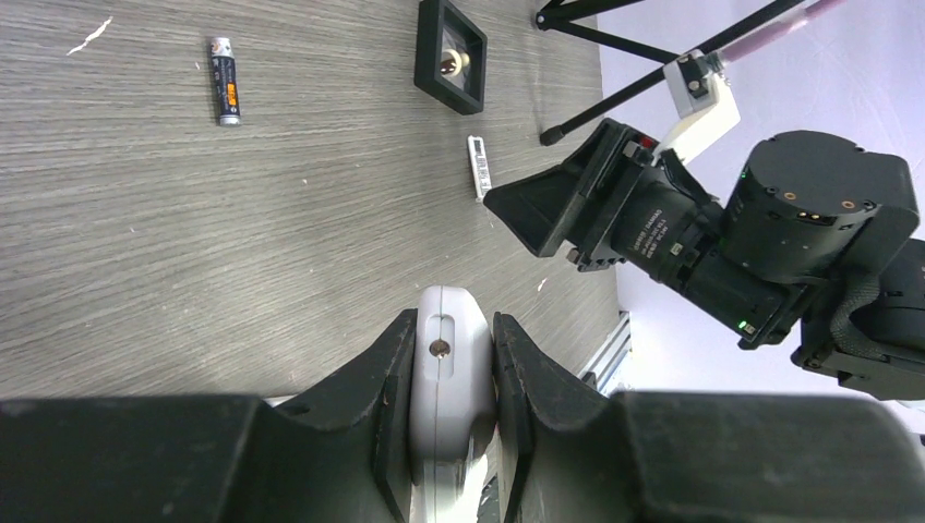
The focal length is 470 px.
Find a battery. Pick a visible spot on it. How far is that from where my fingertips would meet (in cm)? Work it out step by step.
Where the fingertips would meet: pixel (452, 321), depth ≈ 14.9 cm
Battery: pixel (223, 57), depth ≈ 22.9 cm
Ahead = object depth - fingertip depth = 22.9 - 14.9 = 8.0 cm
Right of the fingertips ≈ -11.4 cm
Down from the fingertips ≈ -11.9 cm
Distance = √(ahead² + right² + down²) = √(8.0² + (-11.4)² + (-11.9)²) = 18.3 cm
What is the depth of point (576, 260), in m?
0.324
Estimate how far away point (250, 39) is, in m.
0.249
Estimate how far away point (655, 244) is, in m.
0.296
